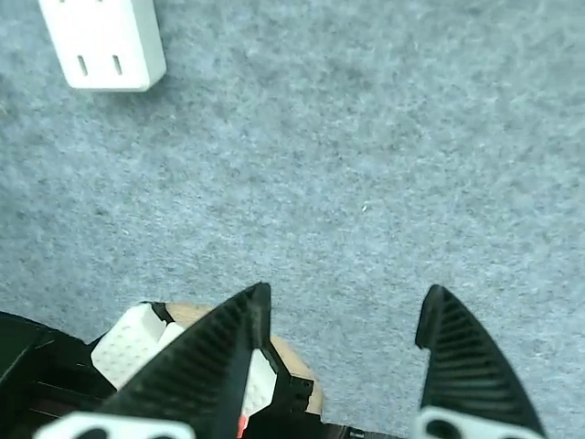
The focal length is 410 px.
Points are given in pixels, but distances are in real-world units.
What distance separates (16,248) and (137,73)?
0.143 metres

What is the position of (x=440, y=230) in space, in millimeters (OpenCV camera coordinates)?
(59, 4, 179)

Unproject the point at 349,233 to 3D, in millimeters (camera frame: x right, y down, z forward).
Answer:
(21, 6, 186)

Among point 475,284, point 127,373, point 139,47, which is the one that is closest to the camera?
point 139,47

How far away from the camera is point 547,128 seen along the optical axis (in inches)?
5.86

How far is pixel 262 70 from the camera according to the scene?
15.1cm

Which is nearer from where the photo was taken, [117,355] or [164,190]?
[164,190]

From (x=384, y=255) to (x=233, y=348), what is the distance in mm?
107

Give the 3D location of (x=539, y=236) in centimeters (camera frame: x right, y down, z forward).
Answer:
(10.0, 0.7, 17.5)

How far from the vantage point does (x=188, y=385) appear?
8.6cm

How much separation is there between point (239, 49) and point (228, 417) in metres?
0.119

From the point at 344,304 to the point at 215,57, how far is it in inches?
5.11

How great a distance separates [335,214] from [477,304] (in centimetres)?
8.4

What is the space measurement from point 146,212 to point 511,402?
0.545 ft

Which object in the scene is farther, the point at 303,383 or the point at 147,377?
the point at 303,383

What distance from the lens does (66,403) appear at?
0.956ft

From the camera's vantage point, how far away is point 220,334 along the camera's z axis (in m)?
0.102

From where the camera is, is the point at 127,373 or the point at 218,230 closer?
the point at 218,230

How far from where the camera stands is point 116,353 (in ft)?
0.774

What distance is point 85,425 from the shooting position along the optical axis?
71 millimetres

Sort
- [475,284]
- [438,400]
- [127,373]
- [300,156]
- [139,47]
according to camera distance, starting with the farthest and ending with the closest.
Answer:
[127,373] > [475,284] > [300,156] > [139,47] > [438,400]

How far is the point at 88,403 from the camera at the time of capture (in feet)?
0.948

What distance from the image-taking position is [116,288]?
0.730 feet
